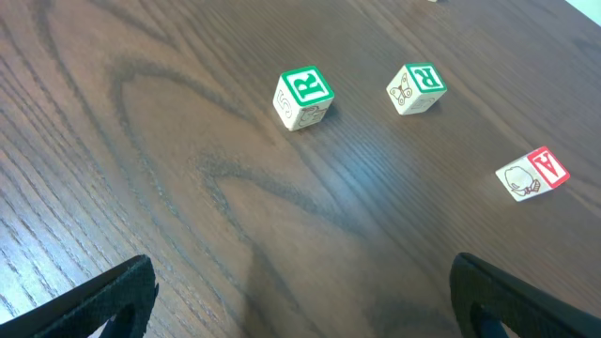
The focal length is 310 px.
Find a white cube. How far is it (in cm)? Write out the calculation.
Pixel: (535, 174)
Edge pixels: (524, 157), (542, 193)
Size in the image = √((542 - 524)² + (193 - 157)²) = 40 px
Real size ≈ 3.1 cm
Distance = focal length · real size / size in the image = 310 · 3.1 / 40 = 24.0 cm
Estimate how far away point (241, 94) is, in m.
0.227
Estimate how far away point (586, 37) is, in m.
0.413
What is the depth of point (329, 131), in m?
0.232
